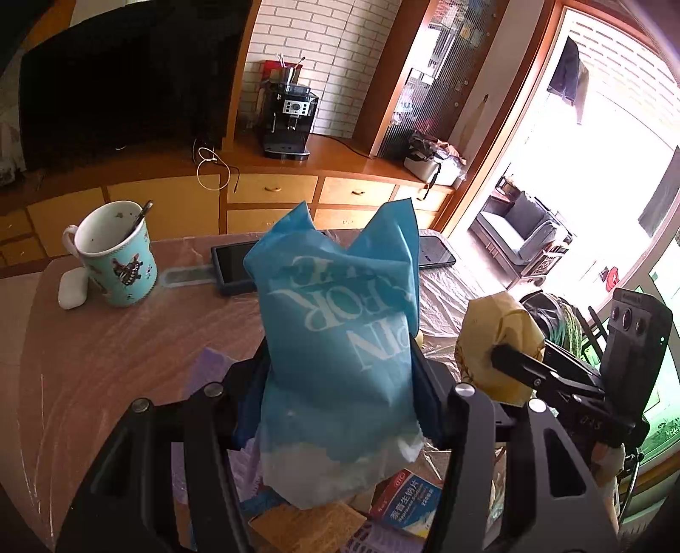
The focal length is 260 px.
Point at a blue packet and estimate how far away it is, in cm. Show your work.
Location: (335, 323)
Opposite edges: (270, 357), (410, 353)
Apparent span = √((410 - 270)² + (357 - 353)²) = 140 px
Physical span ≈ 5.1 cm
Depth = focal length · physical span / apparent span = 260 · 5.1 / 140 = 9.5 cm
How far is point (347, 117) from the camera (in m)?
1.513
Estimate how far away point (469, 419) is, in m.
0.062
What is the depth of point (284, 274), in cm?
9.5
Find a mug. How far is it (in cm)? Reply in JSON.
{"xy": [116, 255], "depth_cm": 17.1}
